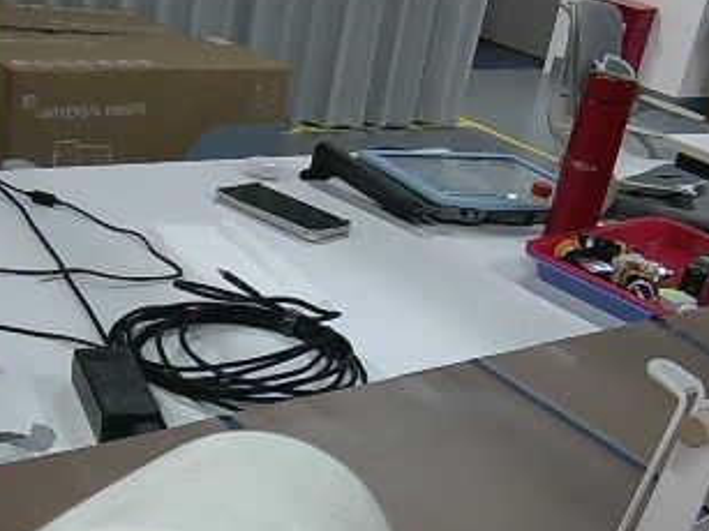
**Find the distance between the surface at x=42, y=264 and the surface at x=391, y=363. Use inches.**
About 14.2in.

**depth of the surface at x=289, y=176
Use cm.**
About 147.1cm.

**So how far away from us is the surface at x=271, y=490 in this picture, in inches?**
About 7.0in.

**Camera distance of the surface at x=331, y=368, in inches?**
About 37.0in.

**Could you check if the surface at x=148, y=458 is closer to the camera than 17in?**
No.

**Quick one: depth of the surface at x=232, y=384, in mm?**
About 885mm.

